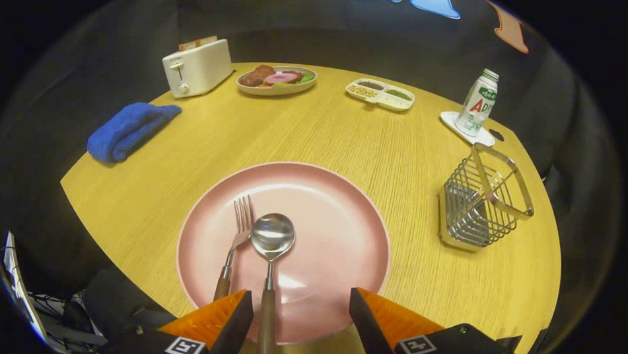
### Depth to the food plate @ x=276, y=80, please. Answer in centimetres. A rough figure will do.
Roughly 46 cm

### Can you see whether pixel x=421, y=104 or the fork @ x=236, y=243 is farther from the camera?
Pixel x=421, y=104

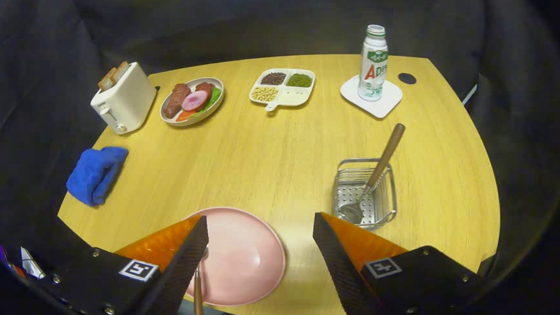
### Depth to the wooden-handled spoon @ x=373, y=174, please. Answer in centimetres. A rough figure will do.
Roughly 26 cm

### Can you see whether the blue cloth @ x=97, y=174 or the toaster @ x=123, y=98 is farther from the camera?
The toaster

